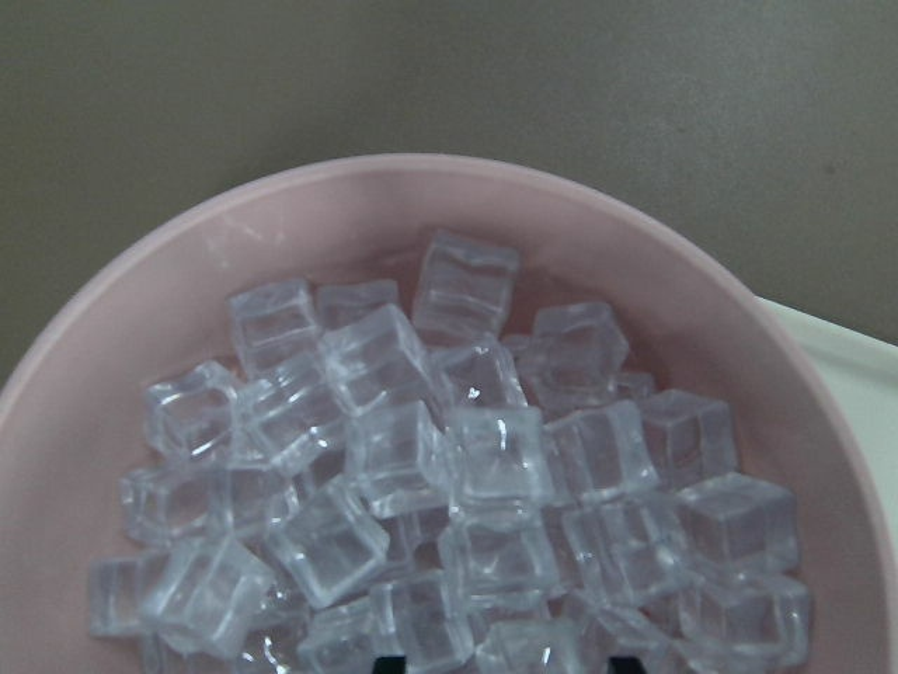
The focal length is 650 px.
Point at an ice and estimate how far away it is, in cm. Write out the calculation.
Location: (466, 284)
Edges: (451, 345), (477, 241)
Size in pixels = sqrt((477 - 451)**2 + (345 - 241)**2) = 107 px
Physical size ~ 2.9 cm
Depth = focal length * physical size / size in pixels = 650 * 2.9 / 107 = 17.6 cm
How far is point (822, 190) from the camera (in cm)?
23.6
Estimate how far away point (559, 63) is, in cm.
24.5
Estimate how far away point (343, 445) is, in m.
0.174
